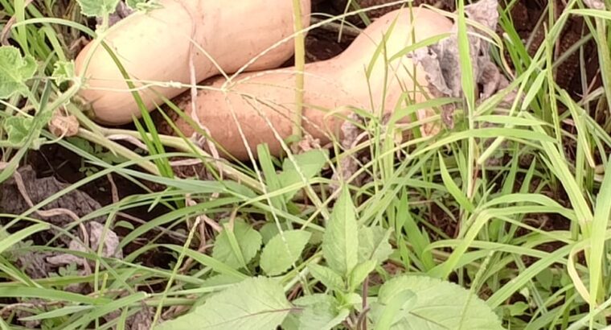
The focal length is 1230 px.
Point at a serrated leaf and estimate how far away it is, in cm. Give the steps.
Position in the image: (342, 236)
Edges: (339, 273), (344, 187)
Apparent span = √((344 − 339)² + (273 − 187)²) = 86 px
True span ≈ 6.2 cm
Depth = focal length × true span ÷ apparent span = 1230 × 6.2 ÷ 86 = 88.7 cm
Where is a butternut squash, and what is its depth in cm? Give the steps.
Position in the image: (323, 88)
Edges: (186, 134), (451, 27)
Apparent span = √((451 − 186)² + (134 − 27)²) = 286 px
True span ≈ 26.6 cm
Depth = focal length × true span ÷ apparent span = 1230 × 26.6 ÷ 286 = 114.4 cm
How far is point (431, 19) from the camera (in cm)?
112.2
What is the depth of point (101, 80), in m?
1.094
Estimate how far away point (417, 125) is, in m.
1.072
